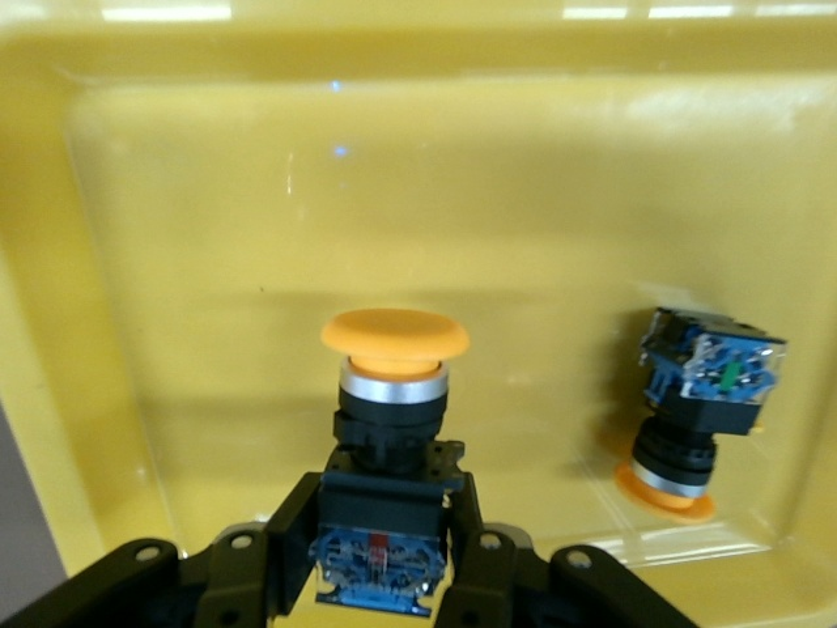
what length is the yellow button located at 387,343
Approx. 4.0 centimeters.
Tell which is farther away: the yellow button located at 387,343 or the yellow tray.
The yellow tray.
